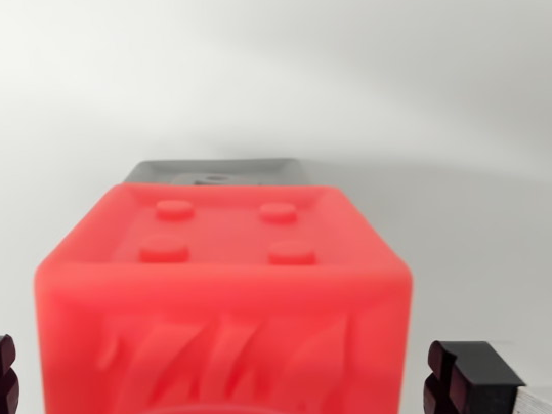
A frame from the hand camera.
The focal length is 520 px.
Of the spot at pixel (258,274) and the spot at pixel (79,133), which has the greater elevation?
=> The one that's higher is the spot at pixel (258,274).
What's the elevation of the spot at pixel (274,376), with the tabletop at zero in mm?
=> The spot at pixel (274,376) is 105 mm above the tabletop.
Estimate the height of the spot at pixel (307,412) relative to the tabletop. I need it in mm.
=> Measured up from the tabletop, the spot at pixel (307,412) is at 106 mm.
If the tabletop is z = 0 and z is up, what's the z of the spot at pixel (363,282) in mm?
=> Relative to the tabletop, the height of the spot at pixel (363,282) is 105 mm.
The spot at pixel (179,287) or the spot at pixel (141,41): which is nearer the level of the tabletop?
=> Of the spot at pixel (179,287) and the spot at pixel (141,41), the spot at pixel (141,41) is lower.
